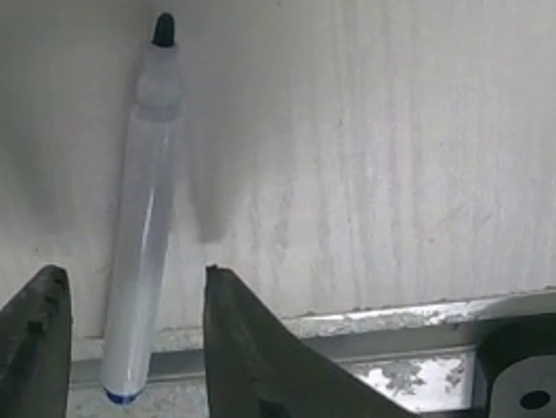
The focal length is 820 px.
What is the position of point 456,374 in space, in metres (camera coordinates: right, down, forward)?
(0.039, 0.037, 0.193)

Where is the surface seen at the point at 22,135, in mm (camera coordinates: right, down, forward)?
(-45, -13, 138)

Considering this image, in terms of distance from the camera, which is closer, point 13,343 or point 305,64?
point 13,343

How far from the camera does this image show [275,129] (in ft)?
0.47

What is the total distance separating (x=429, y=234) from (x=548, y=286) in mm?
29

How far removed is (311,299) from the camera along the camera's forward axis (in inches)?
6.65

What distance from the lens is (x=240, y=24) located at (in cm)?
13.0

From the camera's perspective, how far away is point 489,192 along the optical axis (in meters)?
0.15

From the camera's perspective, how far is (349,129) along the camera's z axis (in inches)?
5.67

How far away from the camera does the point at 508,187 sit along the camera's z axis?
15.5 centimetres

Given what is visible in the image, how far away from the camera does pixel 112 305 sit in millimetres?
164

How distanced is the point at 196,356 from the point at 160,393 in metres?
0.02

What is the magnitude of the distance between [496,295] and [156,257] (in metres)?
0.07

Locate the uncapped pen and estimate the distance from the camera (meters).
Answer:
[143,217], 0.151 meters

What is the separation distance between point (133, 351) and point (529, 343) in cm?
8.5

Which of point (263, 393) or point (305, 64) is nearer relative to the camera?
point (263, 393)

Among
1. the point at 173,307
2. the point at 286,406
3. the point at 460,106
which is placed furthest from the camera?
the point at 173,307

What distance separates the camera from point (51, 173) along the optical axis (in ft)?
0.47
